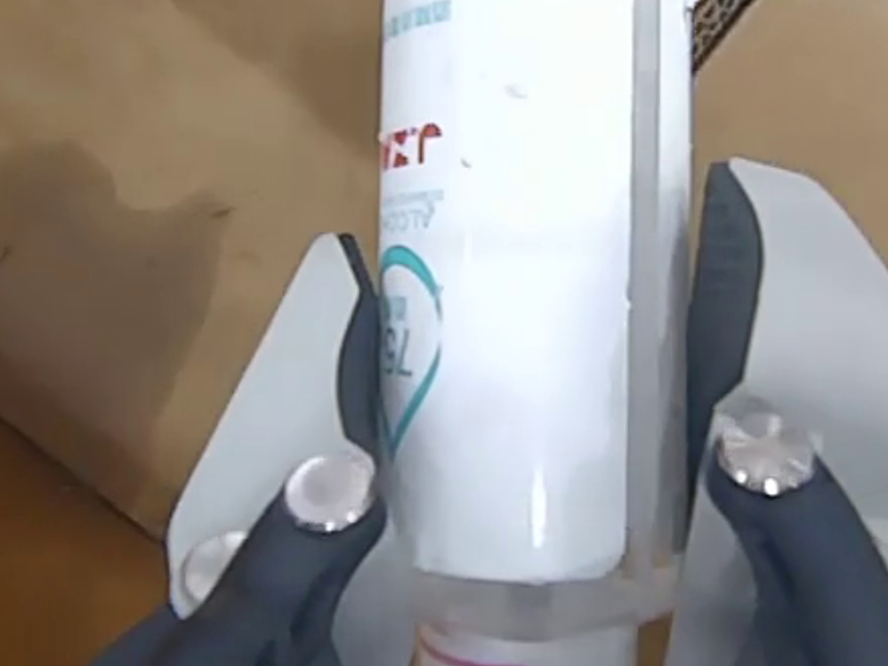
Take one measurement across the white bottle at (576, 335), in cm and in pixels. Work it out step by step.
Actual span ≈ 3.2 cm
Edge pixels: (384, 332), (681, 338)
Span in the image = √((681 - 384)² + (338 - 332)²) = 297 px
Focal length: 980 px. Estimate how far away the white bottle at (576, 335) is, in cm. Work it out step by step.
Distance from the camera = focal length · actual span / span in the image = 980 · 3.2 / 297 = 10.6 cm
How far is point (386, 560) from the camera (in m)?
0.093
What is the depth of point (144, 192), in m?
0.330
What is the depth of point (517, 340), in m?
0.100
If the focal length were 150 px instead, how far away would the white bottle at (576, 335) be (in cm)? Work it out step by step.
Distance from the camera = focal length · actual span / span in the image = 150 · 3.2 / 297 = 1.6 cm
